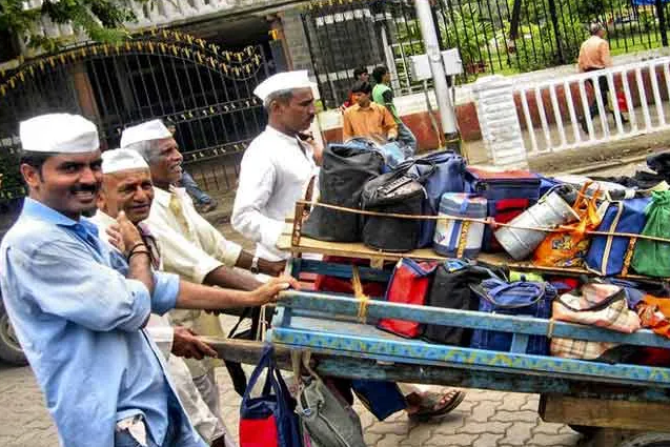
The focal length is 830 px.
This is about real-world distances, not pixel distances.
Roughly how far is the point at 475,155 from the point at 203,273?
9.27 m

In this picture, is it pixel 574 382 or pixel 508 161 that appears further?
pixel 508 161

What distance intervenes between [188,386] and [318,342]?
0.60 metres

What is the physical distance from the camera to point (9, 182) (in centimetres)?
1307

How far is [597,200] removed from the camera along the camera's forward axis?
3.29 m

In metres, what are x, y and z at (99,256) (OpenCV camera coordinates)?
(-0.75, 0.10, 2.65)

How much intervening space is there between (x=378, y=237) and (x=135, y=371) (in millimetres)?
1150

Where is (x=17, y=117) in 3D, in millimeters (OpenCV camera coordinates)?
(-5715, -1911, 15031)

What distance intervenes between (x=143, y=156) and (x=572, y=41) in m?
12.2

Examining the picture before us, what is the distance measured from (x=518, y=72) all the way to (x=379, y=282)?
39.0 ft

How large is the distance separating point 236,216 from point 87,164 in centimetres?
161

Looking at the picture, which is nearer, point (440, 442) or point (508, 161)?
point (440, 442)

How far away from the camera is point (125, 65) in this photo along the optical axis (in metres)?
15.9

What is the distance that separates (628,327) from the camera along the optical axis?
2.94m

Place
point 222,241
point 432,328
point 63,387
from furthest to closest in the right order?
point 222,241, point 432,328, point 63,387

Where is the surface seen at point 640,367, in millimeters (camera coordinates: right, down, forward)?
(1108, 524, 3025)

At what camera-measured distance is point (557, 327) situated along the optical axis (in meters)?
3.02

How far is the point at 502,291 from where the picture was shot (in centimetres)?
311

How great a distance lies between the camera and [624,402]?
3.21 meters

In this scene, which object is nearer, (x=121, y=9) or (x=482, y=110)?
(x=482, y=110)

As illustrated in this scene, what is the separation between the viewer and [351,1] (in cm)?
1351

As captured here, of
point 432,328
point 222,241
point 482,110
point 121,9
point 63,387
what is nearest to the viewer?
point 63,387

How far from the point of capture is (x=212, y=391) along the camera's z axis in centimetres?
386
